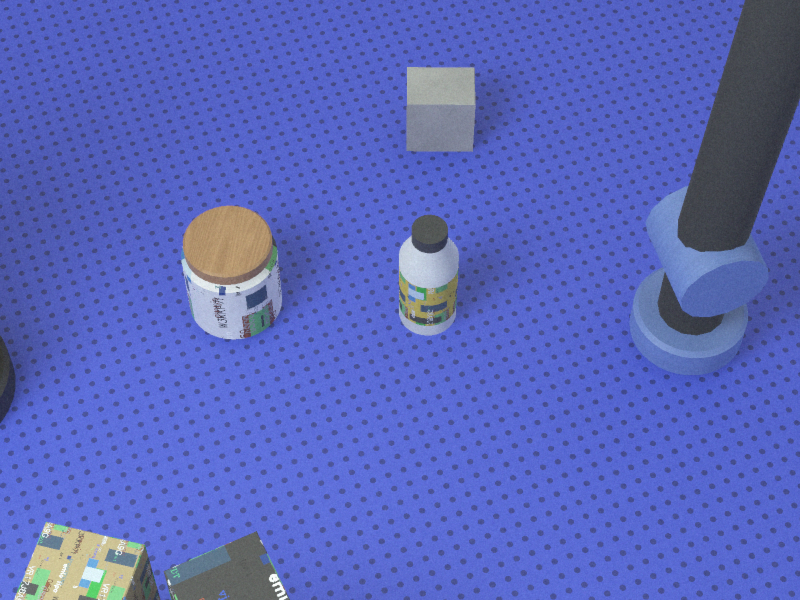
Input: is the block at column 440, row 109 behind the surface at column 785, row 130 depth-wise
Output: Yes
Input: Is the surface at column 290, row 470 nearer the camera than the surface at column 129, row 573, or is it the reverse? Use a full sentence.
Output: Of the two, the surface at column 290, row 470 and the surface at column 129, row 573, the one nearest the camera is the surface at column 129, row 573.
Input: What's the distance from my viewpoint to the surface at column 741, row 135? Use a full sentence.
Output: The camera is separated from the surface at column 741, row 135 by 1.18 m.
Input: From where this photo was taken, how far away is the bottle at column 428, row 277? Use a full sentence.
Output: The camera sees the bottle at column 428, row 277 at a depth of 1.36 m.
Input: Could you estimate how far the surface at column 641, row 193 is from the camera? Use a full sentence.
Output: The range from the camera to the surface at column 641, row 193 is 1.52 m.
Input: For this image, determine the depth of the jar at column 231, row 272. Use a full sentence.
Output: The jar at column 231, row 272 has a depth from the camera of 1.35 m.
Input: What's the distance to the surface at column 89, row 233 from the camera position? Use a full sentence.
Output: In this image, the depth of the surface at column 89, row 233 is roughly 1.49 m.
